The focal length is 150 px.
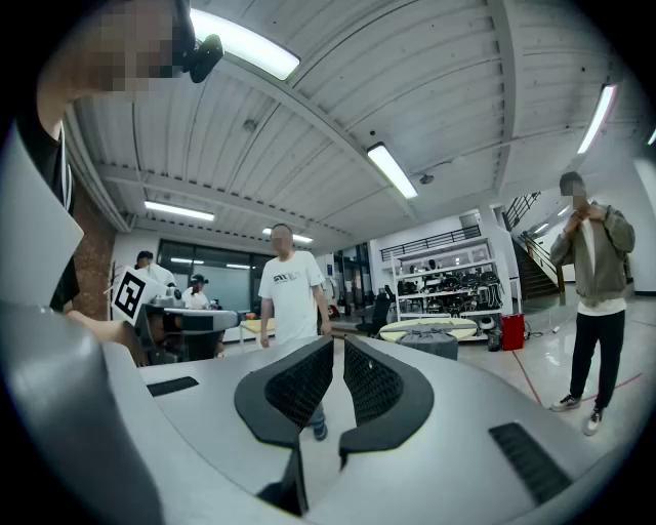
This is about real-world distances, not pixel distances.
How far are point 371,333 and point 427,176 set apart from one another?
2.86m

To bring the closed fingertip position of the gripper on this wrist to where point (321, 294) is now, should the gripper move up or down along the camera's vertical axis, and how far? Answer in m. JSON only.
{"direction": "down", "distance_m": 0.206}

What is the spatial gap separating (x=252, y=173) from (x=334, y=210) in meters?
1.72

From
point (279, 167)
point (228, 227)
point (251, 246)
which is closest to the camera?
point (279, 167)

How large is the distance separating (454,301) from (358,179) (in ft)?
8.56

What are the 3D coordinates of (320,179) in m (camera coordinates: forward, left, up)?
(2.189, 0.243, 1.265)

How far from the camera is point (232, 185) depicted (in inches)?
78.82

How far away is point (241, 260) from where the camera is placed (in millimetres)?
4220

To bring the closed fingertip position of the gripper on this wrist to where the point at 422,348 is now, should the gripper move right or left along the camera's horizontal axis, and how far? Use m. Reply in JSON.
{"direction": "right", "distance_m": 0.651}

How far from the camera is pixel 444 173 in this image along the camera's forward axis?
200.2 centimetres

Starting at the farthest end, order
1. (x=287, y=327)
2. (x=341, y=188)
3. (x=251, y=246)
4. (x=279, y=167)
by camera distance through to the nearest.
1. (x=251, y=246)
2. (x=341, y=188)
3. (x=279, y=167)
4. (x=287, y=327)

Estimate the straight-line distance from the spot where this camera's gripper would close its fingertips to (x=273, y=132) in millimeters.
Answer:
2029

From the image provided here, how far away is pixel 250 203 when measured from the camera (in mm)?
2433

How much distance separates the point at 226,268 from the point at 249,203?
2478mm

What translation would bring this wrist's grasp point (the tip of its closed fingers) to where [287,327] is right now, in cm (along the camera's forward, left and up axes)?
(100.9, 37.0, -45.0)

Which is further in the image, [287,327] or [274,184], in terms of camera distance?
[274,184]

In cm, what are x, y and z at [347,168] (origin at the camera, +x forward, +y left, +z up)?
(198.5, -16.6, 132.9)

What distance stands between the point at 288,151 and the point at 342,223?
226.8cm

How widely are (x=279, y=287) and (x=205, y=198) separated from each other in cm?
210.6

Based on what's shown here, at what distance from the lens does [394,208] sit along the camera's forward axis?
313.3cm

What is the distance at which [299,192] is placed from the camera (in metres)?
2.44

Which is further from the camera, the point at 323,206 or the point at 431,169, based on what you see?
the point at 323,206

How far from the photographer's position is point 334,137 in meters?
1.31

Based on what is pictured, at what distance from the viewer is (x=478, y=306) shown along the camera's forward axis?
1997mm

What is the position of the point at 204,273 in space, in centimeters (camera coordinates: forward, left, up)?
(342.7, 355.3, -28.6)

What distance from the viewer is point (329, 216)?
11.046 ft
